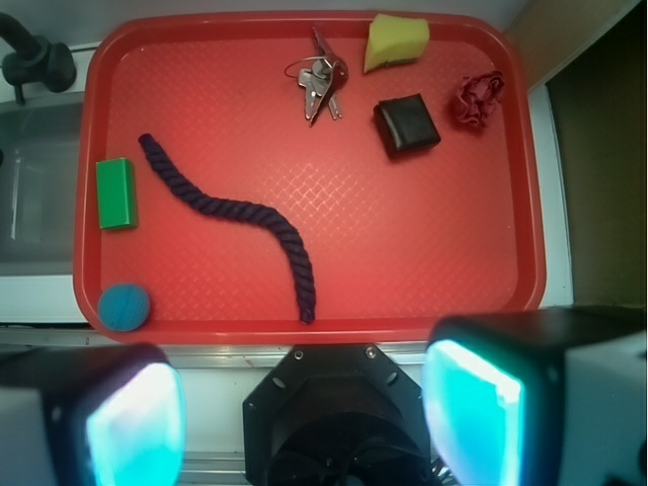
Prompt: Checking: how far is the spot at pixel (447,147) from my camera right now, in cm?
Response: Close to 30.2 cm.

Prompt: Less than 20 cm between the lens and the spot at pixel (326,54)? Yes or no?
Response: No

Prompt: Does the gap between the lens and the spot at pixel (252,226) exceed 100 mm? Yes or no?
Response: Yes

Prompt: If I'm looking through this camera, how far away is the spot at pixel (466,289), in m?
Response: It's roughly 0.292 m from the lens.

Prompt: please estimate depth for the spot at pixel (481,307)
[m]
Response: Approximately 0.291 m.

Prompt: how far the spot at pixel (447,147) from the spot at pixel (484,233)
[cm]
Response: They're about 8.5 cm apart.

